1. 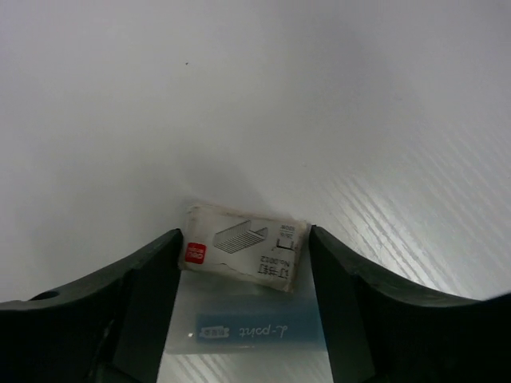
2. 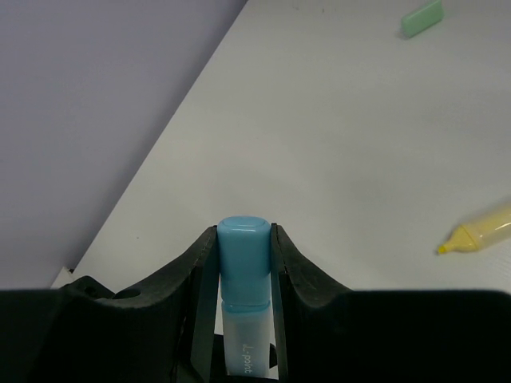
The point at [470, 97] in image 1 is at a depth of 5.9 in.
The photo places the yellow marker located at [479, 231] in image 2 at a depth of 9.5 in.
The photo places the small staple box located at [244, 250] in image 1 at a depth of 5.3 in.
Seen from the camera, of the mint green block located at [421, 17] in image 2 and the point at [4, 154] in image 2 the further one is the point at [4, 154] in image 2.
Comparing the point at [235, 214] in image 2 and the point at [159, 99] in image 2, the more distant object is the point at [159, 99] in image 2.
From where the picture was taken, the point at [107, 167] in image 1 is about 6.0 in away.
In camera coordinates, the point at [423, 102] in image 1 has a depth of 6.0 in.
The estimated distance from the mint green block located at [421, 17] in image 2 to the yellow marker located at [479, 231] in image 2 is 9.7 in.
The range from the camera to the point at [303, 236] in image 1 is 5.8 in.
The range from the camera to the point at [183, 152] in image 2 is 19.3 in.
